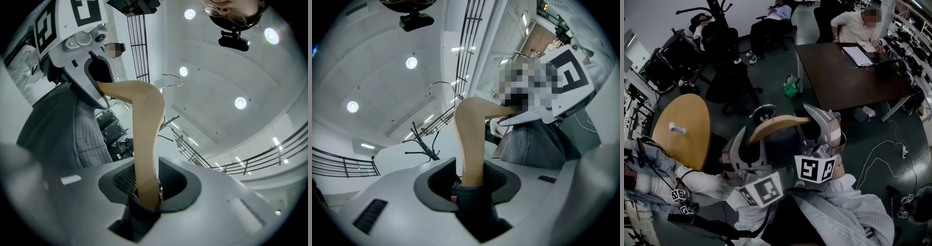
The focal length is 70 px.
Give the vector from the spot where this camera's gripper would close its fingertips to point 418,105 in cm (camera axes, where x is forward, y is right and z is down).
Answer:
(519.3, -402.3, -156.8)

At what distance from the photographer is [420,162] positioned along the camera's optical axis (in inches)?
92.98

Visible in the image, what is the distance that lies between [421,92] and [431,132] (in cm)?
312.0

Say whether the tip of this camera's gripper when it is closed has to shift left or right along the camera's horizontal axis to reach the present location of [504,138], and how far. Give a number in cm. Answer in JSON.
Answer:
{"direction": "right", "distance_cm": 66.9}

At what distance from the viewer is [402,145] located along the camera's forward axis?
8.174 ft

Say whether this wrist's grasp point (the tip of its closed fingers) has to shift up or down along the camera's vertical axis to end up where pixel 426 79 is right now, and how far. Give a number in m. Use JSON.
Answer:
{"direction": "up", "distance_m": 3.162}

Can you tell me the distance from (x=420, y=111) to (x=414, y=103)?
1.079 meters

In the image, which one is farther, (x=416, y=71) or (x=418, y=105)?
(x=418, y=105)

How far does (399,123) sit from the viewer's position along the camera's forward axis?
4620 millimetres

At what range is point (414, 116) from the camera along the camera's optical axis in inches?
223.45

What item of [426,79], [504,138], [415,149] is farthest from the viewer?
[426,79]

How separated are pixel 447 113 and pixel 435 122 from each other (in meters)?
1.134

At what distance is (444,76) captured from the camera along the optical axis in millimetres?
4899

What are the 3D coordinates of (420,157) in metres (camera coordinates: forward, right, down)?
(2.458, -1.829, 1.368)

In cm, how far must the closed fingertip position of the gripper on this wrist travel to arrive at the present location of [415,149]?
339.0

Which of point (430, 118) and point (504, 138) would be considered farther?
point (430, 118)

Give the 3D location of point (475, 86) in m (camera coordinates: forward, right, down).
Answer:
(3.577, 0.442, -1.925)

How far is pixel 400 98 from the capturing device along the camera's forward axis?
3673 millimetres

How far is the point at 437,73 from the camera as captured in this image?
460.8cm

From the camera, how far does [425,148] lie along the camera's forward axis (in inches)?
25.91

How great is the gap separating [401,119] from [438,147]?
459.6 centimetres

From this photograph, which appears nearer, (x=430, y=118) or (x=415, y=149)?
(x=415, y=149)

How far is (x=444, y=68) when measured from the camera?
4.309 meters

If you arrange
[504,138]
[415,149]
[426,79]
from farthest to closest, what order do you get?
[426,79] → [415,149] → [504,138]

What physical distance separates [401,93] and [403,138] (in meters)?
4.598

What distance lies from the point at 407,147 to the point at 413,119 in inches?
165.77

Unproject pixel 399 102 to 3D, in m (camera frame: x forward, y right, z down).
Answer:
(3.778, -4.478, -1.388)
